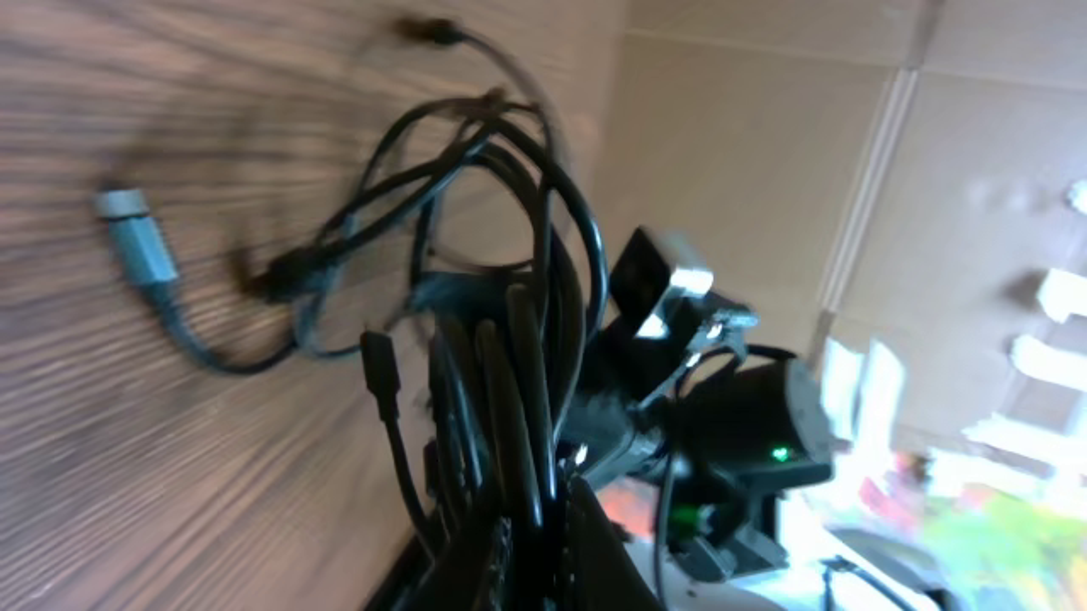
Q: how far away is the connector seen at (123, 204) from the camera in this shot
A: Around 0.152 m
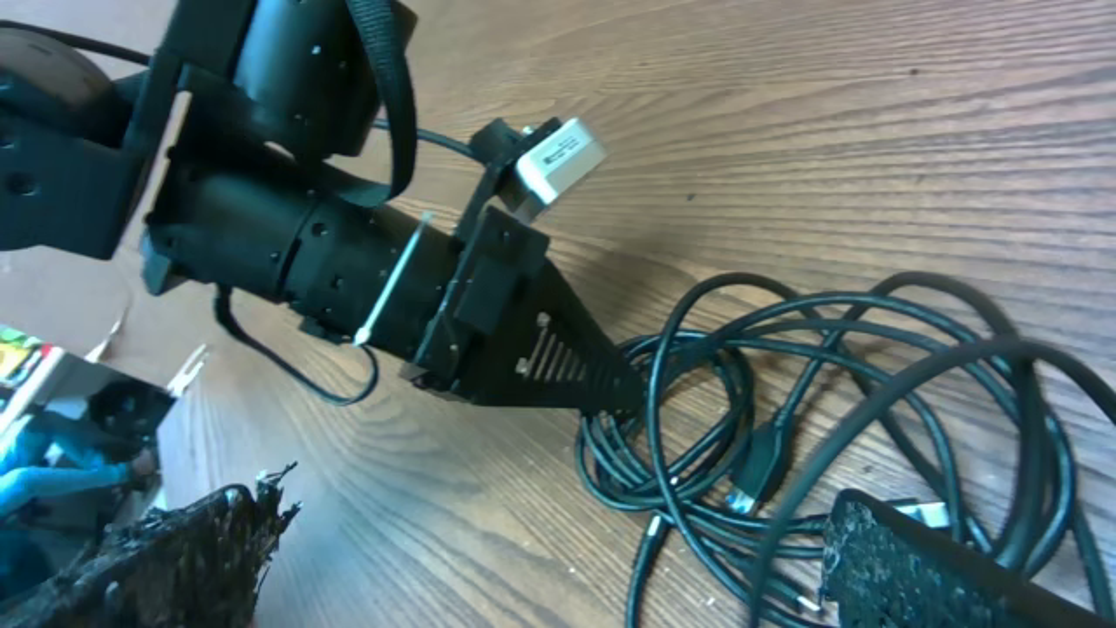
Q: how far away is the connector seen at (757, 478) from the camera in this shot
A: Around 0.223 m
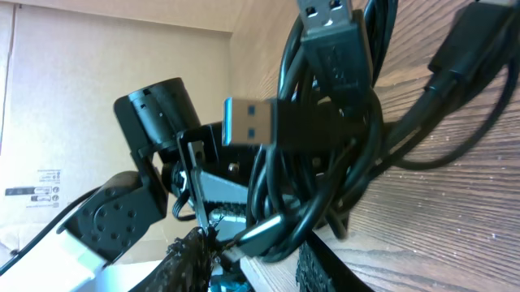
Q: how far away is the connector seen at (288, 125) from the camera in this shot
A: Around 0.082 m
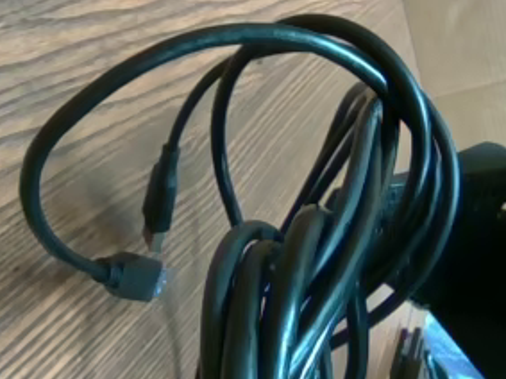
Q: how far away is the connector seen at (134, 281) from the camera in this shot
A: Around 0.217 m
